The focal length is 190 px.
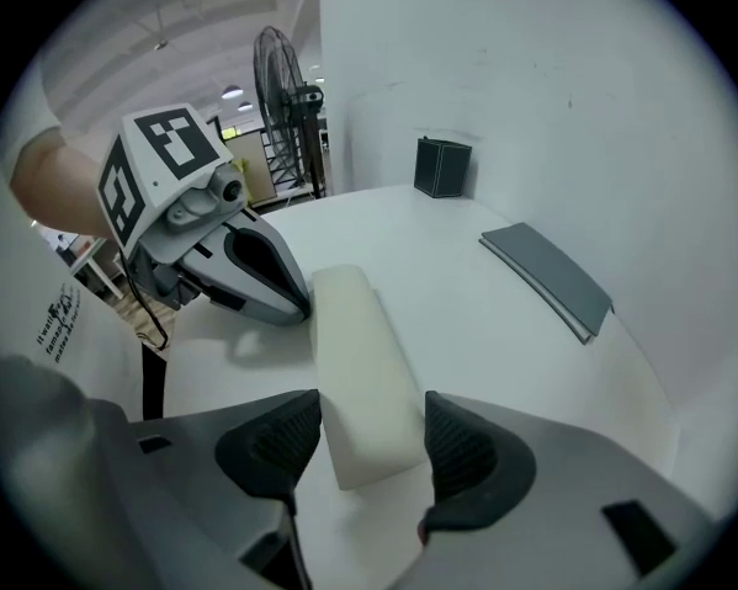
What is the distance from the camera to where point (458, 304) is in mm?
200

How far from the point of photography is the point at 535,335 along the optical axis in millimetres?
168

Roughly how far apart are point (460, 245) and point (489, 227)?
0.112m

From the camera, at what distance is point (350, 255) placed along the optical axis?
26.1 cm

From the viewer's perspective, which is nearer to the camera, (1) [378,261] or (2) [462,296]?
(2) [462,296]

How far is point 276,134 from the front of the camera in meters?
1.909

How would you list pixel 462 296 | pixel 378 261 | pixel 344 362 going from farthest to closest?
pixel 378 261
pixel 462 296
pixel 344 362

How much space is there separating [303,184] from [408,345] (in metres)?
3.049

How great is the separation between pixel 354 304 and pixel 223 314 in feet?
0.590

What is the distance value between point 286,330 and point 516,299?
0.903 feet

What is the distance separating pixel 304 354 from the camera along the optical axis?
0.542 ft

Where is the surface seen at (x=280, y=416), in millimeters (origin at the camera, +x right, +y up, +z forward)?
(-34, -46, 59)

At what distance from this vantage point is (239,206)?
0.458 ft

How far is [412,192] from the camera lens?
0.416 meters

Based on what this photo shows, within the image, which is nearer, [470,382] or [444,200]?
[470,382]

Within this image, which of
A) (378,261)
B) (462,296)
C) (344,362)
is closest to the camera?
(344,362)

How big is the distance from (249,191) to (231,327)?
2894 mm

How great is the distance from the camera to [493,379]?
0.472ft

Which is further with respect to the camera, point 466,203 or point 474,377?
point 466,203

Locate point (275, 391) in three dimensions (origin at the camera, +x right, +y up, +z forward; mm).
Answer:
(-82, -84, 142)

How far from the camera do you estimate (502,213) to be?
13.65 inches

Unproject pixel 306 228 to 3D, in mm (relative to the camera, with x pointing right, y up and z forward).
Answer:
(-113, 120, 317)

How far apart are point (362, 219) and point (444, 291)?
0.668 feet
